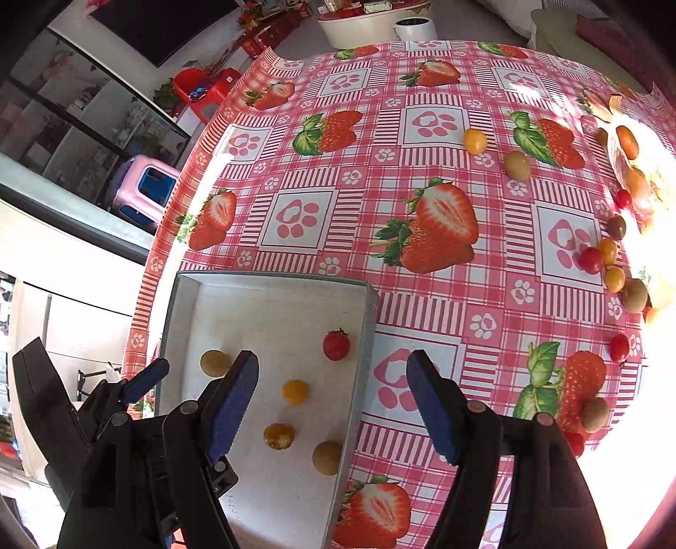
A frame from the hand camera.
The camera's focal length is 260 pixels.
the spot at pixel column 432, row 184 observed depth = 19.9 cm
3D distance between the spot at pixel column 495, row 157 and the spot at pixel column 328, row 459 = 28.6 cm
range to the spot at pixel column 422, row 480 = 14.2 cm
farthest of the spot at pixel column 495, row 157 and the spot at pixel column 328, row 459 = the spot at pixel column 495, row 157
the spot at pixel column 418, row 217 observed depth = 19.8 cm
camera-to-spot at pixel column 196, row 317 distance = 26.0 cm
